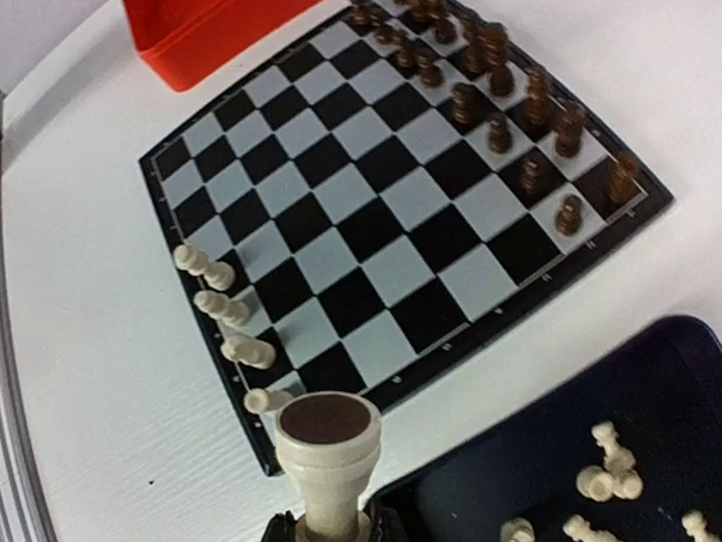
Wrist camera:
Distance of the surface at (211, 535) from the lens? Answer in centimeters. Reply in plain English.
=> The surface at (211, 535) is at a depth of 26.6 cm.
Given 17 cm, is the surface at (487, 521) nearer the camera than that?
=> No
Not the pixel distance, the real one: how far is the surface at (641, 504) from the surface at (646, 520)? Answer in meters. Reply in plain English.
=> A string stretched from the surface at (641, 504) to the surface at (646, 520) would measure 0.009 m.
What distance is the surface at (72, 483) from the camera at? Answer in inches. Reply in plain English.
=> The surface at (72, 483) sits 12.2 in from the camera.
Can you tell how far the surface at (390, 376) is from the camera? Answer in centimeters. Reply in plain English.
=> The depth of the surface at (390, 376) is 25.4 cm.
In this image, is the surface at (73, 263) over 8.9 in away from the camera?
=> Yes
